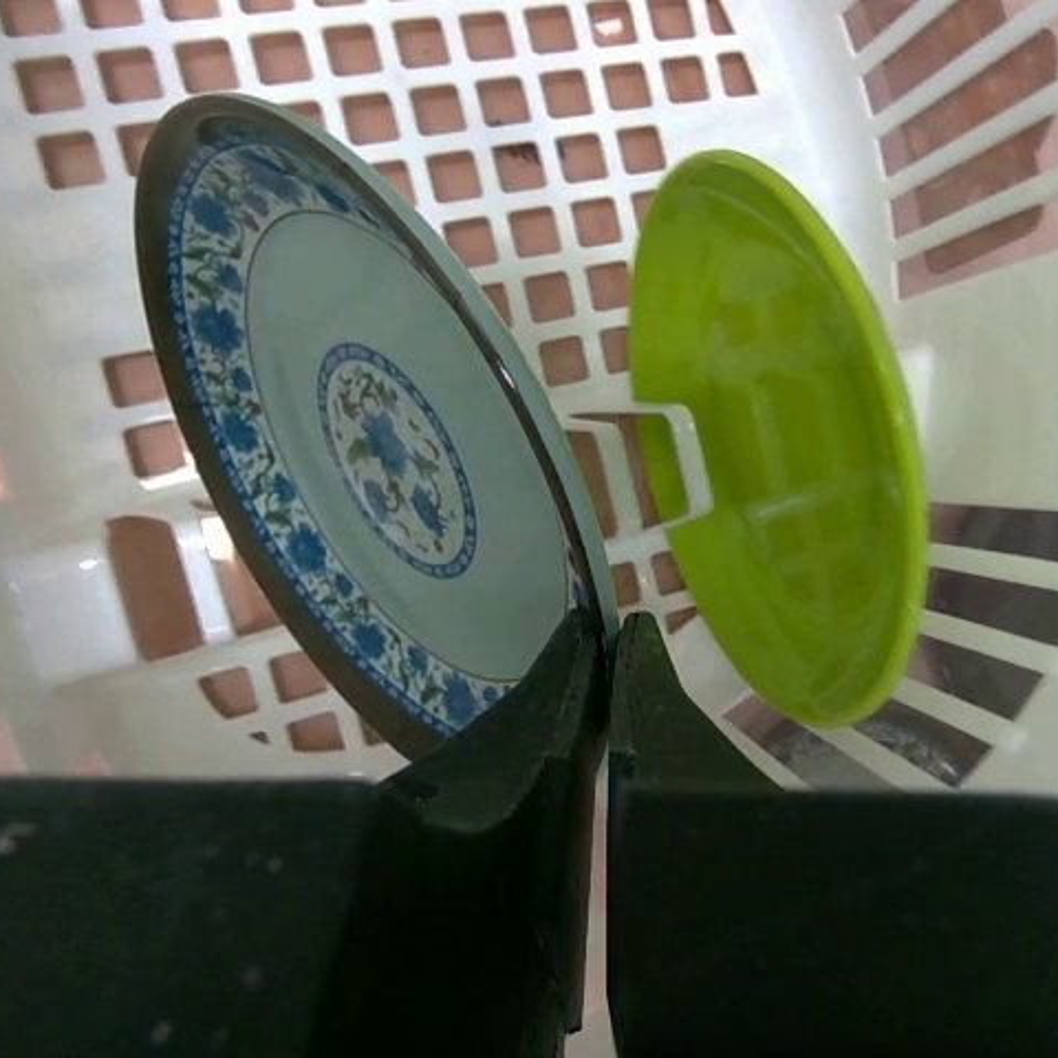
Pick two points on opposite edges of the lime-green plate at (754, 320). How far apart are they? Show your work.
True span ~ 13.7 cm
Edge pixels: (714, 154), (850, 722)
Span in the image = sqrt((850 - 714)**2 + (722 - 154)**2) = 584 px
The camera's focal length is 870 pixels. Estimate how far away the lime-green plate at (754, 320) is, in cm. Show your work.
Depth = focal length * true span / span in the image = 870 * 13.7 / 584 = 20.4 cm
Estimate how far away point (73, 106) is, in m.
0.254
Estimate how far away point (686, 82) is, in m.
0.305
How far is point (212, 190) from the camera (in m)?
0.167
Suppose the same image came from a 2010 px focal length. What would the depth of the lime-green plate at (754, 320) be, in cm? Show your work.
Depth = focal length * true span / span in the image = 2010 * 13.7 / 584 = 47.2 cm
